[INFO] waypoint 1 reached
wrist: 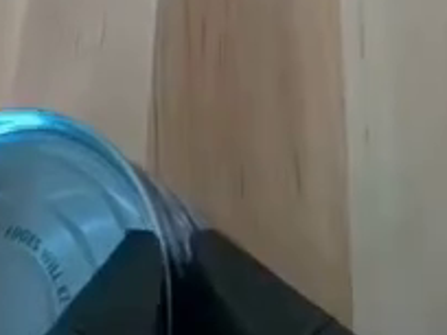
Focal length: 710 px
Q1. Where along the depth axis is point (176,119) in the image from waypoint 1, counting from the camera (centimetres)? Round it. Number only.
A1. 14

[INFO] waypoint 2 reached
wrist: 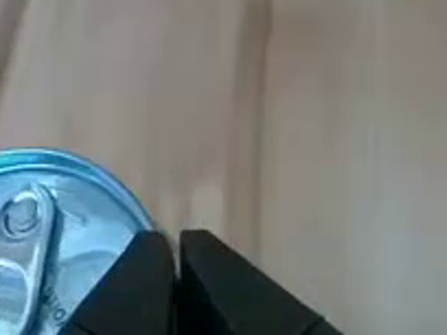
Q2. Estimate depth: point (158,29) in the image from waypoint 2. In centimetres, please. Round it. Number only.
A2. 24

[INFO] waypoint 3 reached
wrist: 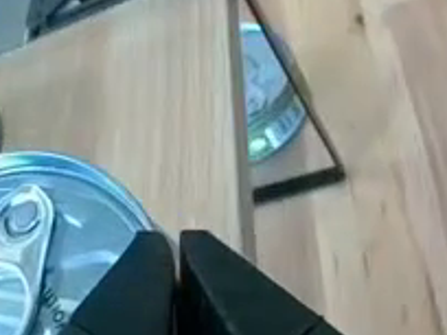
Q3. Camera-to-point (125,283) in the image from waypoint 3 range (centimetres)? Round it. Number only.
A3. 8

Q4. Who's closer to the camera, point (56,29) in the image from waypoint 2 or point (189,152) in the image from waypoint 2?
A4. point (189,152) in the image from waypoint 2

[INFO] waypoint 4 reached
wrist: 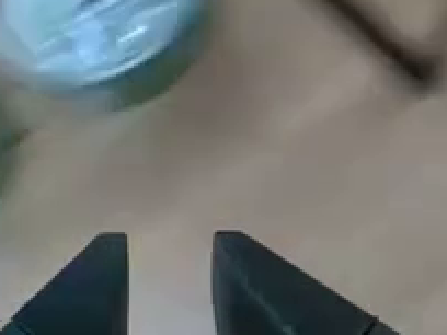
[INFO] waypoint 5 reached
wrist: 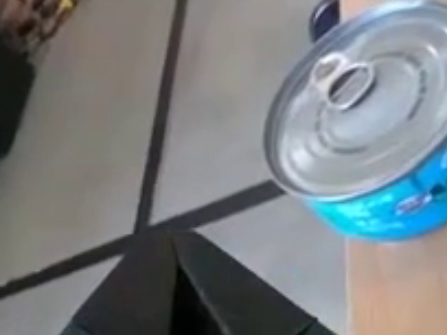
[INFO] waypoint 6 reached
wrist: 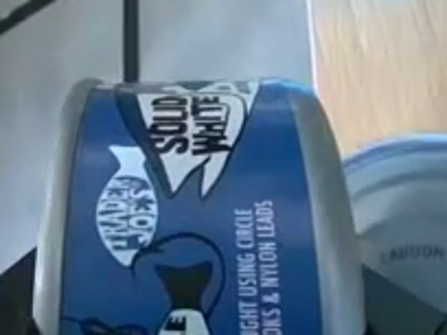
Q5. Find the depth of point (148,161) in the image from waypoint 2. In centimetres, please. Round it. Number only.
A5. 21

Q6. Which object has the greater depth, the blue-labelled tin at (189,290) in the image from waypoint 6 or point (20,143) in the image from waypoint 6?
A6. point (20,143) in the image from waypoint 6

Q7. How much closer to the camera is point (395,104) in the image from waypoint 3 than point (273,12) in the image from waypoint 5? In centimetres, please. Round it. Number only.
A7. 195

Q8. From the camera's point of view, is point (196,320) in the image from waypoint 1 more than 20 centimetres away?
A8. No.

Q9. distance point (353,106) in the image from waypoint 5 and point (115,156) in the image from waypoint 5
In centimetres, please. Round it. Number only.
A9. 233

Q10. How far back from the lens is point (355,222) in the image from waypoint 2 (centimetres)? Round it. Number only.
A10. 18

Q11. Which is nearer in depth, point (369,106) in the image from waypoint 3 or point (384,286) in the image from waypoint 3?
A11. point (384,286) in the image from waypoint 3

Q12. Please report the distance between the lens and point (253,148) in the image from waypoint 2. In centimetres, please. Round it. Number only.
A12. 20

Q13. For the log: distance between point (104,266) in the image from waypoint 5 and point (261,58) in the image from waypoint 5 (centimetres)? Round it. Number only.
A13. 82

